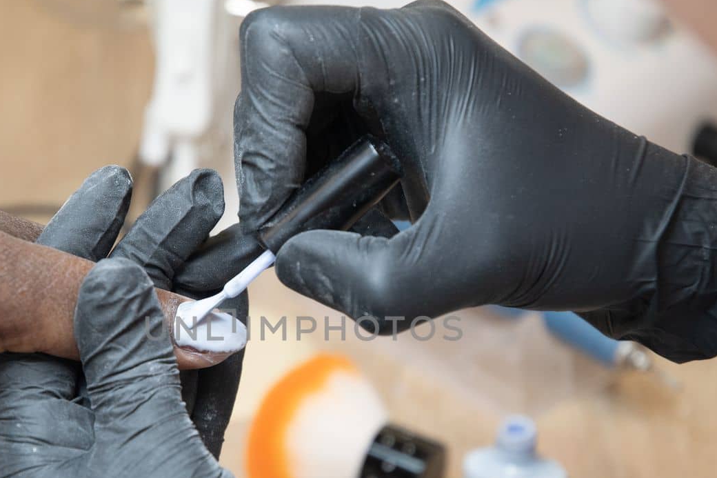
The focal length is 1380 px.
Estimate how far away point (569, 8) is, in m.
0.624
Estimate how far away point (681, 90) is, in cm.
62.6
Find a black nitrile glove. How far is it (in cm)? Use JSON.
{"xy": [503, 190], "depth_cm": 38.8}
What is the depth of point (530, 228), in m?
0.388
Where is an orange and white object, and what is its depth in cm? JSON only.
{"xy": [337, 446], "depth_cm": 53.2}
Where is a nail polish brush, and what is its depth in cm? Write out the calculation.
Location: (312, 213)
Opposite edges: (176, 326), (392, 152)
Apparent span = √((392 − 176)² + (326 − 152)²) = 277 px
True span ≈ 8.2 cm
Depth = focal length × true span / apparent span = 1380 × 8.2 / 277 = 40.9 cm
